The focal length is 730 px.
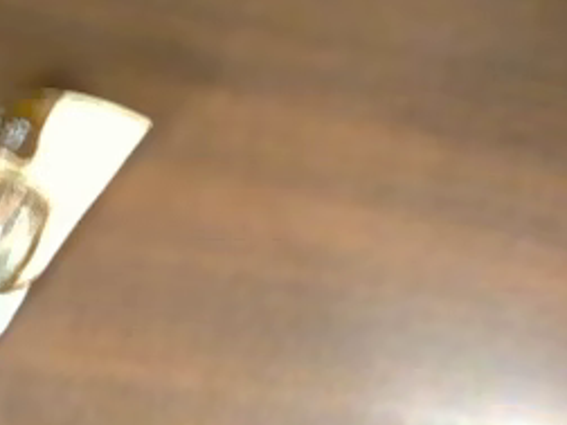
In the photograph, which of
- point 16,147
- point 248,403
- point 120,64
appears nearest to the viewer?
point 16,147

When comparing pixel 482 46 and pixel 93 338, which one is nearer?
pixel 93 338

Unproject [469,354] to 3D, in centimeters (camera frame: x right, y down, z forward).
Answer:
(10.8, 8.4, 45.1)

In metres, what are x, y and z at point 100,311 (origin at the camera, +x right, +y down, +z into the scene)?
(-0.103, 0.055, 0.400)

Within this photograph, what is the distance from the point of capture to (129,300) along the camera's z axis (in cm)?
40.3

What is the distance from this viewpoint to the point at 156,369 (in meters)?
0.410

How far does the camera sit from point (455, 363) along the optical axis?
1.473 feet

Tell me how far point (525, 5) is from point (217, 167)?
0.205 m

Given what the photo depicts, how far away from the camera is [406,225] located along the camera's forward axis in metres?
0.436

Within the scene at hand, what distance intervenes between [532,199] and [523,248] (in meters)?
0.030

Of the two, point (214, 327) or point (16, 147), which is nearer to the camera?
point (16, 147)

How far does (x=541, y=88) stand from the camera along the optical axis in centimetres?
44.9

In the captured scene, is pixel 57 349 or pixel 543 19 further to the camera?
pixel 543 19

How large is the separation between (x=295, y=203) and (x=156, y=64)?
11.1 cm

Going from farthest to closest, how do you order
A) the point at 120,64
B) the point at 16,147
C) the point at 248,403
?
the point at 248,403 → the point at 120,64 → the point at 16,147

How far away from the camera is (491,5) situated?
43.9cm

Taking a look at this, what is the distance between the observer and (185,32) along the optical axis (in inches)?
15.76

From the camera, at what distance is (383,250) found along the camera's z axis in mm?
434

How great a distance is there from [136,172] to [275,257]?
93mm

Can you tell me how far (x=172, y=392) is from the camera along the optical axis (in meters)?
0.412

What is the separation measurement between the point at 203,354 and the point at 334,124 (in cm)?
15.0

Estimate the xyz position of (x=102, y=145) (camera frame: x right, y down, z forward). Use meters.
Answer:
(-0.092, -0.034, 0.361)

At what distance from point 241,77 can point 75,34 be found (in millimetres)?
95
